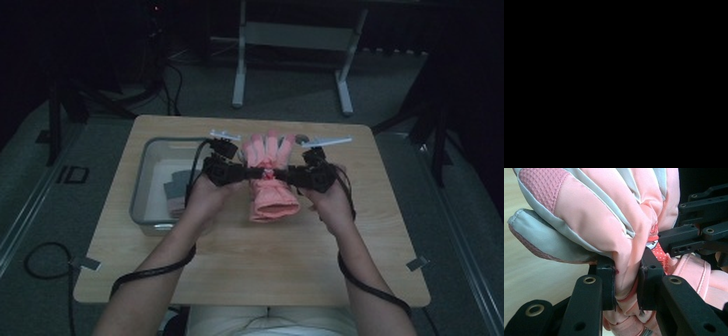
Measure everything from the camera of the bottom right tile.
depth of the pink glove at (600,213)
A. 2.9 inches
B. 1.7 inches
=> A
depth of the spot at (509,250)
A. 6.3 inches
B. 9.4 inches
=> B
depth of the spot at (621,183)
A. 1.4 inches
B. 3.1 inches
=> B
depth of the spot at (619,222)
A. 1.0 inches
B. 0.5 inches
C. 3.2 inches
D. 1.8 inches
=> C
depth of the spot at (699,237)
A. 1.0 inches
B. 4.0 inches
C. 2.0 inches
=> B
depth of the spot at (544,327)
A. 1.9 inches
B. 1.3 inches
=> A
